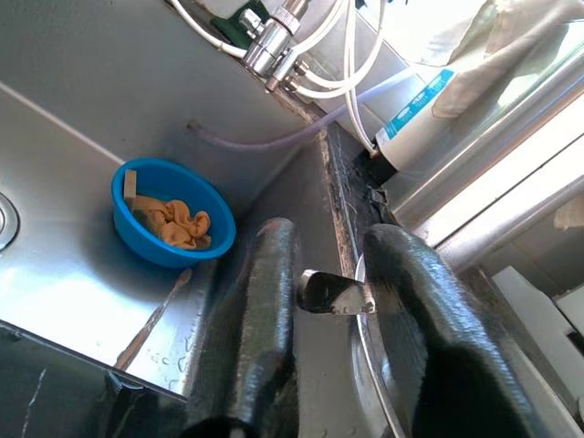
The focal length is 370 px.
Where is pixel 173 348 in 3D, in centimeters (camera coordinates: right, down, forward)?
(-12.1, 14.1, 38.2)

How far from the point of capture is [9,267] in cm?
33.7

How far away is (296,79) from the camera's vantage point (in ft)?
1.030

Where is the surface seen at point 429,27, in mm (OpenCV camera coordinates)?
(188, -250, 484)

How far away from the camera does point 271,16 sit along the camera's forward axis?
11.28 inches

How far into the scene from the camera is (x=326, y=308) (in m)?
0.096

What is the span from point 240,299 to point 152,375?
0.340 metres

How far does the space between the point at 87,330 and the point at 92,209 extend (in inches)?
6.22

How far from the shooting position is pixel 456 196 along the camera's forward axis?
0.321 meters

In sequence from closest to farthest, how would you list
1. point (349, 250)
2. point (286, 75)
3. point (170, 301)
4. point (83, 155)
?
point (349, 250)
point (286, 75)
point (170, 301)
point (83, 155)

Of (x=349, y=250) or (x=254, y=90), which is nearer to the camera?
(x=349, y=250)

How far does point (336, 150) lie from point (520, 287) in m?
0.373

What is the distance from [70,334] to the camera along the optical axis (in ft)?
1.085

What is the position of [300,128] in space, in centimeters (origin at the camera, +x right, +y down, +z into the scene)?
(1.5, -11.3, 48.0)

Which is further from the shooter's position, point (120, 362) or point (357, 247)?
point (120, 362)

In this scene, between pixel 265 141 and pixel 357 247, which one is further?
pixel 265 141

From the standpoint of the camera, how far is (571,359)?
450mm

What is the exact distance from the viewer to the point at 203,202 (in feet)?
1.662

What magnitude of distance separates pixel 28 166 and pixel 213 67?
0.244 metres

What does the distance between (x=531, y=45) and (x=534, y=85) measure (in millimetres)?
69

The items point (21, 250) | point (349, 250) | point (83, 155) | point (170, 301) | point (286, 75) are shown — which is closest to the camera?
point (349, 250)

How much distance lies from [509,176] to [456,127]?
8.6 cm

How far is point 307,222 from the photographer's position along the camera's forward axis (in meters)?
0.337
